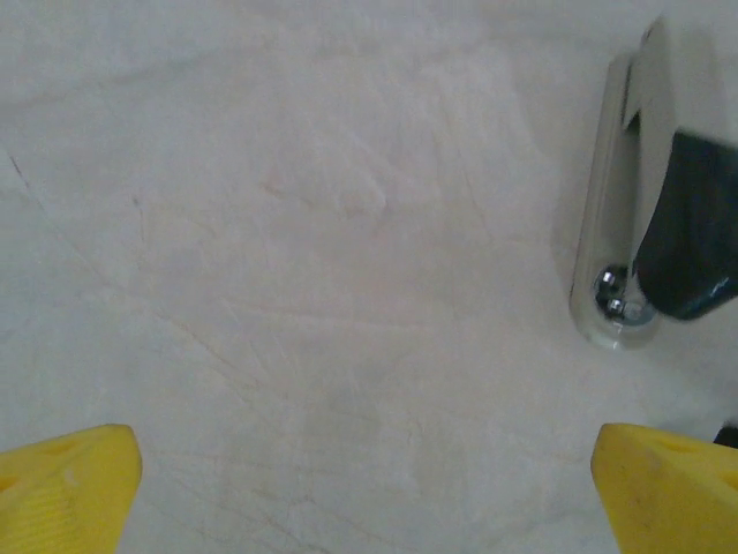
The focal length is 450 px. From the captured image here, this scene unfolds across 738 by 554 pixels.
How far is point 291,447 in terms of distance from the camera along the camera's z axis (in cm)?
17.3

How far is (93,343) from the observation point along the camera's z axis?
7.11 inches

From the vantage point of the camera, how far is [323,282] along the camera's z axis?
0.633 ft

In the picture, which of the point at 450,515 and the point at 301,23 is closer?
the point at 450,515

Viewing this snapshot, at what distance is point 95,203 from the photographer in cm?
19.9

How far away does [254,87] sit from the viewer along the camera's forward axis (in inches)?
8.69

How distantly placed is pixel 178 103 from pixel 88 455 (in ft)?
0.606

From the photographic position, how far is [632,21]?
0.804ft

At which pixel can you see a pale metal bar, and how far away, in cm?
[605, 218], 20.3 cm

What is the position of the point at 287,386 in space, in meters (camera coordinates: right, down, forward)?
(-0.030, 0.043, 0.179)

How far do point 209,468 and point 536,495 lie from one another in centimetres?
12.5

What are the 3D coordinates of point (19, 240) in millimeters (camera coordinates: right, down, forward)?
(-147, -16, 192)

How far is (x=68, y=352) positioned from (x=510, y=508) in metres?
0.183

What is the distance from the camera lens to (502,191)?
210 millimetres

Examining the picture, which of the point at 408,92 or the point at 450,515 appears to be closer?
the point at 450,515

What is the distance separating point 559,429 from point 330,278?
11.1cm

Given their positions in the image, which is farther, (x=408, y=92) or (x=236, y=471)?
(x=408, y=92)

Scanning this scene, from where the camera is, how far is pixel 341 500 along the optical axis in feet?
0.551
